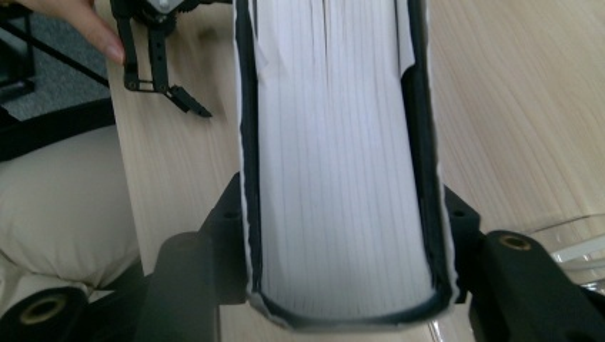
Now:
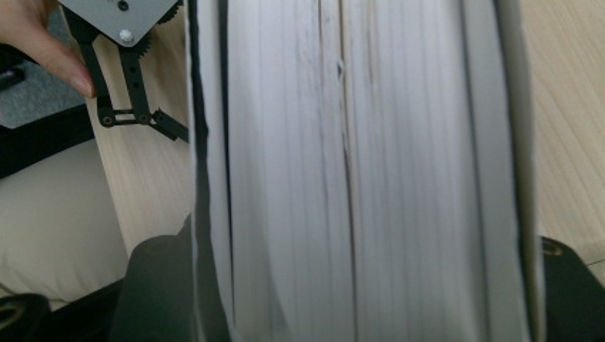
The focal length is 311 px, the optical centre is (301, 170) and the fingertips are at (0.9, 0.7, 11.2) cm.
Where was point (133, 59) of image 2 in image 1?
[160, 36]
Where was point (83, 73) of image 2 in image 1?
[117, 43]
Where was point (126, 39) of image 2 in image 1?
[163, 5]
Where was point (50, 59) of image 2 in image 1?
[92, 30]
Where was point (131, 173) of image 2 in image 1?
[144, 143]
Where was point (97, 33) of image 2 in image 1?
[135, 10]
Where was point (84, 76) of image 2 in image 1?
[119, 45]
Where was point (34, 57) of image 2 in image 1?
[79, 29]
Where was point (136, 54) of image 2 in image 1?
[162, 33]
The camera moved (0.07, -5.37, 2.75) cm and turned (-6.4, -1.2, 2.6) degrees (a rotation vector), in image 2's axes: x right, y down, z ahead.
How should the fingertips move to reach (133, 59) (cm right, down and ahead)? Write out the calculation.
In image 1: (160, 36)
Lens distortion: small
With the camera's turn undone = (160, 36) rotated by (6.4, 1.2, -2.6) degrees = (153, 1)
Shift in y = 1 − 59 = -58 px
Pixels from centre = 1 − 170 = -169 px
Depth = (focal length × move down − pixels from centre × move ahead) / shift = (311 × (-5.37) − (-169) × 2.75) / (-58) = (-1670.07 − (-464.75)) / (-58) = -1205.32 / (-58) = 20.8 cm
Right of the camera ≈ -11.4 cm
Down from the camera ≈ -7.5 cm
Offset = (right, down, depth) − fingertips = (-11.4, -7.5, 20.8) − (0.9, 0.7, 11.2) = (-12.3, -8.2, 9.6) cm
If I closed now, would that point be between the fingertips? no
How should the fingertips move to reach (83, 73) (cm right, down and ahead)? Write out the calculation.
In image 1: (117, 43)
Lens distortion: small
With the camera's turn undone = (117, 43) rotated by (6.4, 1.2, -2.6) degrees = (110, 11)
Shift in y = 11 − 73 = -62 px
Pixels from centre = 11 − 170 = -159 px
Depth = (focal length × move down − pixels from centre × move ahead) / shift = (311 × (-5.37) − (-159) × 2.75) / (-62) = (-1670.07 − (-437.25)) / (-62) = -1232.82 / (-62) = 19.9 cm
Right of the camera ≈ -14.2 cm
Down from the camera ≈ -6.3 cm
Offset = (right, down, depth) − fingertips = (-14.2, -6.3, 19.9) − (0.9, 0.7, 11.2) = (-15.1, -7.0, 8.7) cm
If I closed now, would that point be between the fingertips? no
